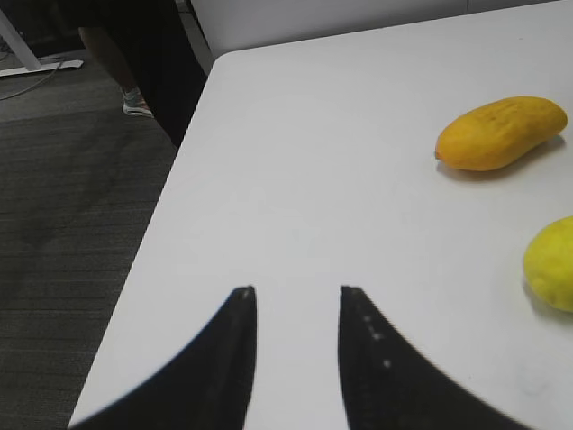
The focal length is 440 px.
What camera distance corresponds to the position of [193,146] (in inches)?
19.82

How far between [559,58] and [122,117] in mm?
1766

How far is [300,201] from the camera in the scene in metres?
0.420

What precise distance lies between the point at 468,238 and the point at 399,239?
0.053 m

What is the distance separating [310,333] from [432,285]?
10.1 centimetres

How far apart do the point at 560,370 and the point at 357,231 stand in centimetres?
17.2

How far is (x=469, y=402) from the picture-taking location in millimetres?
71

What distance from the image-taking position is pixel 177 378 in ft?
0.249

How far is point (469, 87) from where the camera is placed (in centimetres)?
46.9

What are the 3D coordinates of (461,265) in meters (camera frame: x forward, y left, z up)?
(0.349, -0.136, -0.039)

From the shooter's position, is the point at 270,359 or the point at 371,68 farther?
the point at 371,68

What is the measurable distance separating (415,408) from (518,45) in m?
0.537

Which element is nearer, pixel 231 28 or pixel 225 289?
pixel 225 289

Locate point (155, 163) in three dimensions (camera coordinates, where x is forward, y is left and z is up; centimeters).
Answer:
(168.6, 49.9, 19.6)

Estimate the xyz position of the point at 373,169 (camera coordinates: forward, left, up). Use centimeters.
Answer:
(42.7, -8.4, 4.4)

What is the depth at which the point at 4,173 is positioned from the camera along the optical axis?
183.2 cm

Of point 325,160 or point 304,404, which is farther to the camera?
point 325,160

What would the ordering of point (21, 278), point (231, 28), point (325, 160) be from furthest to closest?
1. point (21, 278)
2. point (231, 28)
3. point (325, 160)

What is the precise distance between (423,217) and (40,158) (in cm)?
187.5

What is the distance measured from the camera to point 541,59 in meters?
0.474

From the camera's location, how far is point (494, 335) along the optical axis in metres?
0.314

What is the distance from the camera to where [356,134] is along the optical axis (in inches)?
18.09

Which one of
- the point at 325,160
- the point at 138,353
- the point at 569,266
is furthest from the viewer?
the point at 325,160
